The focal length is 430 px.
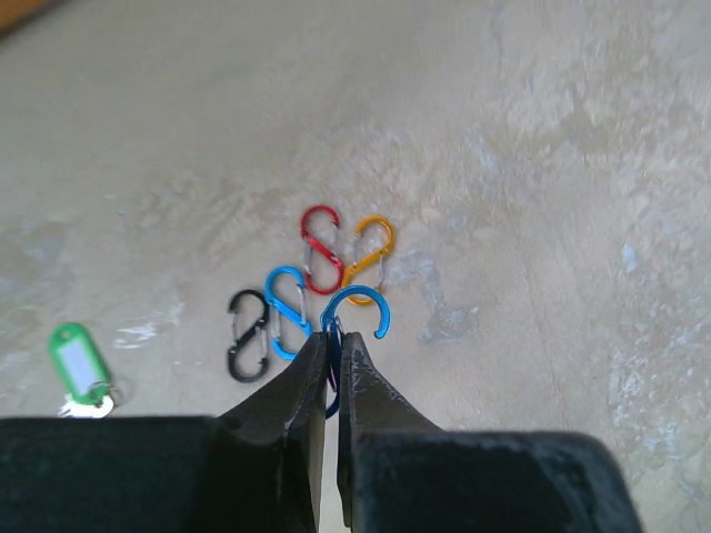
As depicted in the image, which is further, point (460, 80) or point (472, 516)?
point (460, 80)

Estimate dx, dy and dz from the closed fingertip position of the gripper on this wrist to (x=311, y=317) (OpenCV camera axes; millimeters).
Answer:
(-20, 1, 94)

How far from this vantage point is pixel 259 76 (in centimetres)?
26.2

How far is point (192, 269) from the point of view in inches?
9.75

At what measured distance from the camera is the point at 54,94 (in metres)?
0.263

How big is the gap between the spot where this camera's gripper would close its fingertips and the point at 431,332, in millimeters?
105

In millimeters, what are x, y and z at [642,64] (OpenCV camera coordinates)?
(171, -125, 260)

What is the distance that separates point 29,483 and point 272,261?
22.1 cm

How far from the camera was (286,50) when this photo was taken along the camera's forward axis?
0.866 ft

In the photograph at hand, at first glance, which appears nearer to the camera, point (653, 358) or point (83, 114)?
point (653, 358)

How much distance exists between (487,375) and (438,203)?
3.96 inches

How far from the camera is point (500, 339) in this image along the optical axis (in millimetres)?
240

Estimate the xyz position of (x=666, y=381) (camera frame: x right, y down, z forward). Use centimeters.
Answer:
(16.8, 6.1, 23.6)

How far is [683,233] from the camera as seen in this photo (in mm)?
246

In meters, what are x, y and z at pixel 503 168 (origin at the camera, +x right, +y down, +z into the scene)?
(0.084, -0.060, 0.253)

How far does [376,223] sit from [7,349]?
0.222 m

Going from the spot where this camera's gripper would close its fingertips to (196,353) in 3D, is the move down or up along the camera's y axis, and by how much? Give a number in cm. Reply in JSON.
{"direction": "down", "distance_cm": 2.2}

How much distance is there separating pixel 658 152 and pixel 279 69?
232mm

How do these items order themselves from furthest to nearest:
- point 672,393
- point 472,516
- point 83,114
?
point 83,114 → point 672,393 → point 472,516

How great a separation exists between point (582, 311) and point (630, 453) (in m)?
0.080

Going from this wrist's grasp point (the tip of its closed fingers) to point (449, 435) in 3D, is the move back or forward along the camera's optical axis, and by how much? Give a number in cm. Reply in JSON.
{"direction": "back", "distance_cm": 11.6}

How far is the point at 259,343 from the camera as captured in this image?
0.241m

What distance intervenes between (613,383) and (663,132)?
5.95 inches

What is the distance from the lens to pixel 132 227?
0.825 ft

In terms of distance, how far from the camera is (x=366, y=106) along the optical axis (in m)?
0.259

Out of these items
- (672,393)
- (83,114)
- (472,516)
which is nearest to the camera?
(472,516)
